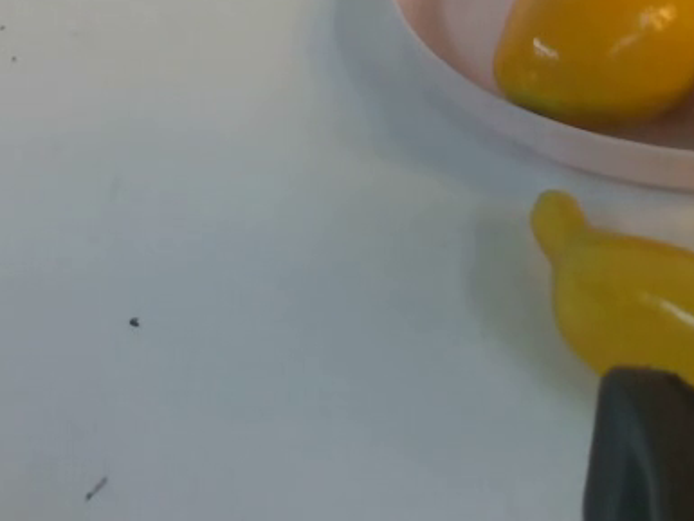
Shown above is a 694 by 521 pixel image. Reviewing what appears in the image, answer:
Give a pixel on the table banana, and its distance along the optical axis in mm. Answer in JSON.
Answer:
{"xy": [669, 301], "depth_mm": 250}

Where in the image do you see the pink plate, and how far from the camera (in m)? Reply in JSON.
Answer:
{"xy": [437, 6], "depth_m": 0.390}

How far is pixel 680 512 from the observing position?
0.083 m

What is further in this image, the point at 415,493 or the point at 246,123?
the point at 246,123

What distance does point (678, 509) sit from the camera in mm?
84

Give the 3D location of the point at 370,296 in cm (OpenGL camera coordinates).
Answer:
(0.6, -1.0, -29.4)

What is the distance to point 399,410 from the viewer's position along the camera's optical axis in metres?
0.268

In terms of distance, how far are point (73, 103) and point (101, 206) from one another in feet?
0.179

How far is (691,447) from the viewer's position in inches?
3.68

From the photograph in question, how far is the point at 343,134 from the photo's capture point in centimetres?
34.4

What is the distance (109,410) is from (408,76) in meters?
0.161

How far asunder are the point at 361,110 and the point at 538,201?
3.04 inches

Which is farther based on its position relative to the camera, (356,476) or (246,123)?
(246,123)

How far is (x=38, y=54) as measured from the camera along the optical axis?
377 millimetres

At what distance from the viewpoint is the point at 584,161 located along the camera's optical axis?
32.3 cm

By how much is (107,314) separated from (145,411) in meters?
0.036

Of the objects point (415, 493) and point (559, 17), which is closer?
point (415, 493)

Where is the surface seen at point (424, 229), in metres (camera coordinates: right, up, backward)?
(0.022, 0.009, -0.313)

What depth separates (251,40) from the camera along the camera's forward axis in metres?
0.382
